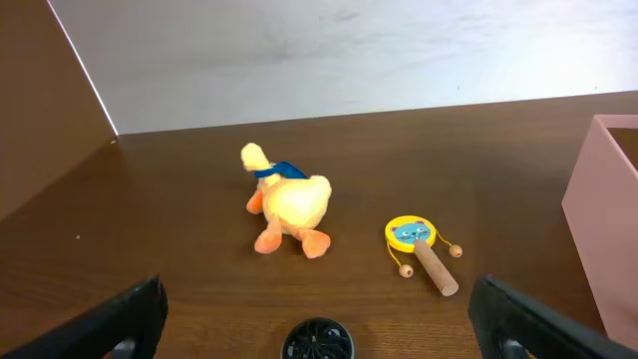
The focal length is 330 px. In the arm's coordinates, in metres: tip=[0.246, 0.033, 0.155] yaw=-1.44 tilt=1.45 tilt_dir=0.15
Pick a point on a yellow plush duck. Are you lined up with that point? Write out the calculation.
Yellow plush duck: pixel (291, 198)
Where the gripper would land if lowered straight down: below the image
Gap right in the image ≈ -0.045 m
Gap up in the image ≈ 0.209 m
Image right, in the arm's axes = (cos(yaw), sin(yaw)) = (cos(-1.44), sin(-1.44)) = (0.130, -0.991)
Image up, in the arm's axes = (-sin(yaw), cos(yaw)) = (0.991, 0.130)
Move = gap right * image right + gap up * image up = -0.045 * (0.130, -0.991) + 0.209 * (0.991, 0.130) = (0.201, 0.072) m
New position = tip + move = (0.246, 0.033) + (0.201, 0.072) = (0.447, 0.105) m
Length of the move = sqrt(0.201^2 + 0.072^2) = 0.214 m
Lined up (within 0.02 m)? 0.214 >= 0.02, so no
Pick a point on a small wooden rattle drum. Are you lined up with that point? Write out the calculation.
Small wooden rattle drum: pixel (411, 230)
Where the gripper would land if lowered straight down: below the image
Gap right in the image ≈ 0.073 m
Gap up in the image ≈ 0.186 m
Image right, in the arm's axes = (cos(yaw), sin(yaw)) = (cos(-1.44), sin(-1.44)) = (0.130, -0.991)
Image up, in the arm's axes = (-sin(yaw), cos(yaw)) = (0.991, 0.130)
Move = gap right * image right + gap up * image up = 0.073 * (0.130, -0.991) + 0.186 * (0.991, 0.130) = (0.194, -0.048) m
New position = tip + move = (0.246, 0.033) + (0.194, -0.048) = (0.440, -0.015) m
Length of the move = sqrt(0.194^2 + (-0.048)^2) = 0.200 m
Lined up (within 0.02 m)? 0.200 >= 0.02, so no
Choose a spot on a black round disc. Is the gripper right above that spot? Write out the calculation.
Black round disc: pixel (317, 340)
Where the gripper would land if lowered straight down: below the image
Gap right in the image ≈ -0.021 m
Gap up in the image ≈ 0.070 m
Image right, in the arm's axes = (cos(yaw), sin(yaw)) = (cos(-1.44), sin(-1.44)) = (0.130, -0.991)
Image up, in the arm's axes = (-sin(yaw), cos(yaw)) = (0.991, 0.130)
Move = gap right * image right + gap up * image up = -0.021 * (0.130, -0.991) + 0.070 * (0.991, 0.130) = (0.067, 0.030) m
New position = tip + move = (0.246, 0.033) + (0.067, 0.030) = (0.313, 0.063) m
Length of the move = sqrt(0.067^2 + 0.030^2) = 0.073 m
Lined up (within 0.02 m)? 0.073 >= 0.02, so no
